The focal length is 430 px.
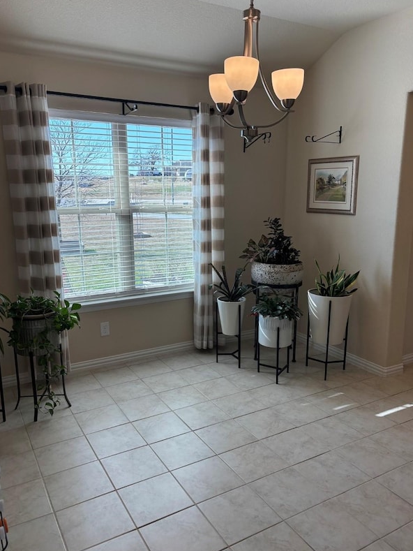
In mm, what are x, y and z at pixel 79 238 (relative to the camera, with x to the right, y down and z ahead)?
(-975, -284, 3335)

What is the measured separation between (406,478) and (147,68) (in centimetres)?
323

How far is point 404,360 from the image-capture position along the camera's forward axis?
11.7 feet

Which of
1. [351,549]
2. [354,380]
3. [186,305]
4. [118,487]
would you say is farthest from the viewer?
[186,305]

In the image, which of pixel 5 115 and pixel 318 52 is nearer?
pixel 5 115

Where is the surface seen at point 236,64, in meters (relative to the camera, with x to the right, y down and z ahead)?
(0.12, -0.86, 1.78)

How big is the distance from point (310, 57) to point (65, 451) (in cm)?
346

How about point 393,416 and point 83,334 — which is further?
point 83,334

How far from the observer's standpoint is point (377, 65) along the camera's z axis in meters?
3.13

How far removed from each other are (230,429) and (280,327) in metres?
0.93

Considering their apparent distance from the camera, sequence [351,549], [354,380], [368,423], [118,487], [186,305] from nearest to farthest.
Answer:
[351,549], [118,487], [368,423], [354,380], [186,305]

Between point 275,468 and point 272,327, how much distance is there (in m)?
1.21

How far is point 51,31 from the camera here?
9.18 ft

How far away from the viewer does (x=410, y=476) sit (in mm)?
2148

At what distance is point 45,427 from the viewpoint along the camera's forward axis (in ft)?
8.65

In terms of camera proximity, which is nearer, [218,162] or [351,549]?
[351,549]

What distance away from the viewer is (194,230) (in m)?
3.71

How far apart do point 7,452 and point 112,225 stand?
1.78 metres

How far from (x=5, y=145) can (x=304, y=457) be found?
8.83 feet

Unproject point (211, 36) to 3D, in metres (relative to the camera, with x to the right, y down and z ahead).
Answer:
(0.04, -1.72, 3.13)

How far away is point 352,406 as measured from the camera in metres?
2.86

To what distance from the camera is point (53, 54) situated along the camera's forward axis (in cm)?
300

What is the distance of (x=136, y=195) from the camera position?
351 centimetres
